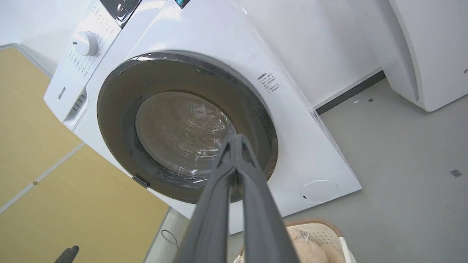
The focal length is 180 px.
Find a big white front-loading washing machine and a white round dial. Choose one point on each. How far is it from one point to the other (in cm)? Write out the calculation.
Big white front-loading washing machine: at (169, 81), depth ≈ 39.5 cm
White round dial: at (85, 41), depth ≈ 39.4 cm
Difference in the image plane ≈ 21.7 cm
Depth difference = 39.5 - 39.4 = 0.1 cm
Distance = √(difference in the image plane² + depth difference²) = √(21.7² + 0.1²) = 21.7 cm
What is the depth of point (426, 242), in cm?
37.7
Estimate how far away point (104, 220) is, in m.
0.95
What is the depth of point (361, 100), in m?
0.83
